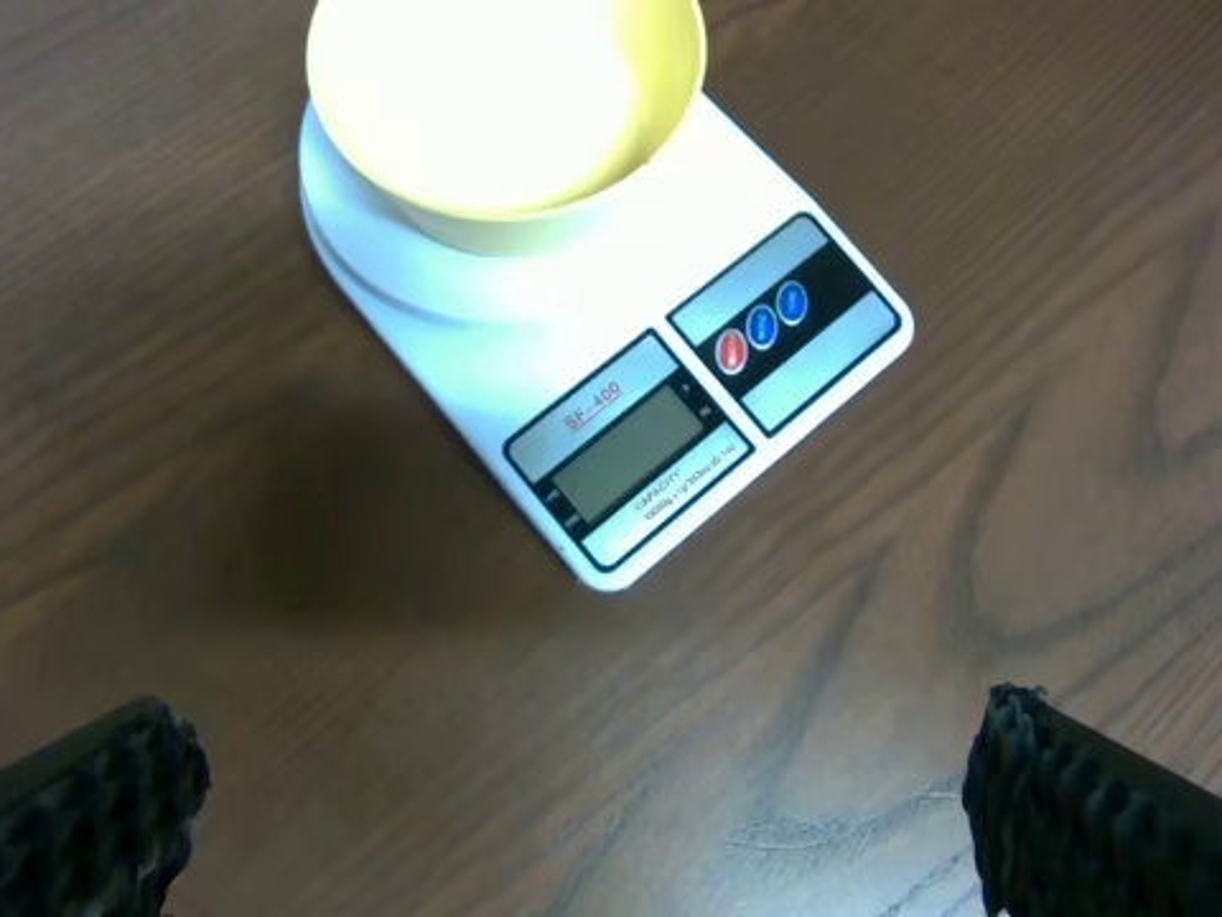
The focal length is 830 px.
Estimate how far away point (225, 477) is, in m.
0.295
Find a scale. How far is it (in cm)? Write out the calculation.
Pixel: (630, 357)
Endpoints: (422, 387), (732, 123)
Size in the image = √((732 − 422)² + (387 − 123)²) = 407 px
Real size ≈ 15.1 cm
Distance from the camera = focal length × real size ÷ size in the image = 830 × 15.1 ÷ 407 = 30.8 cm
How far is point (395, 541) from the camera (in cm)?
28.8
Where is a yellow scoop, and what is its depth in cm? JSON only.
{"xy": [500, 103], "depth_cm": 28.4}
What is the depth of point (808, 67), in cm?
34.1
